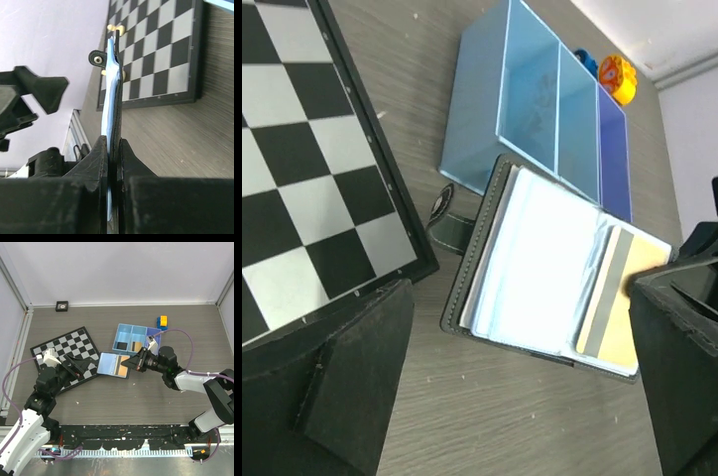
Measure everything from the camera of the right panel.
The point at 473,313 or the point at 499,446: which one is nearer the camera?
Answer:
the point at 473,313
The point at 533,162 or the point at 621,84: which one is nearer the camera?
Answer:
the point at 533,162
The point at 297,278 or the point at 520,453: which one is nearer the camera?
Answer:
the point at 297,278
